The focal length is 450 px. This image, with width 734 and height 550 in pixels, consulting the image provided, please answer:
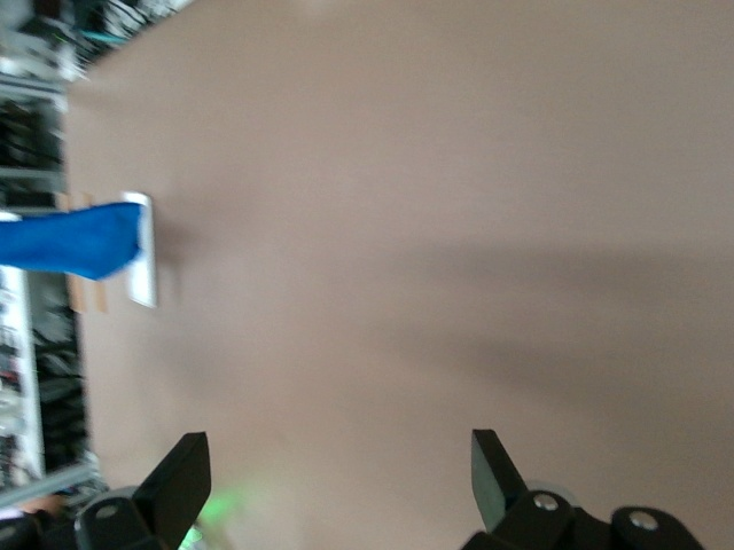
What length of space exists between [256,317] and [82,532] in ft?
1.96

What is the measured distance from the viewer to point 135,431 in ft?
3.66

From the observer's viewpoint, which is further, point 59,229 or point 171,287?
point 171,287

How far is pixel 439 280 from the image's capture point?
44.8 centimetres

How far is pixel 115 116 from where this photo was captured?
1.03 meters

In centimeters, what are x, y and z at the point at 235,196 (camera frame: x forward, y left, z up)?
(69.4, 21.0, 12.6)

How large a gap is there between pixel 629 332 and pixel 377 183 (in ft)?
0.94

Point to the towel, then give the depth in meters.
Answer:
(75,241), 0.792 meters

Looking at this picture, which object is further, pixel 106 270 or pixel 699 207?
pixel 106 270

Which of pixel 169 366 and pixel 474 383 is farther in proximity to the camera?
pixel 169 366

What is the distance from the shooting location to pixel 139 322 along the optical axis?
3.390ft

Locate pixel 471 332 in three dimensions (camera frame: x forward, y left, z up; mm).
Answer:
(428, -98, -54)

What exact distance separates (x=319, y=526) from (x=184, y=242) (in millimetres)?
544

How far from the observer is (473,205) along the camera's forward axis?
41.5 centimetres

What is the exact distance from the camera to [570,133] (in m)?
0.35

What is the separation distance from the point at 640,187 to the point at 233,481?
76.7 centimetres

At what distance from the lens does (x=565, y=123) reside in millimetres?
352

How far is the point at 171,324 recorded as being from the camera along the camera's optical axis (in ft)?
2.97
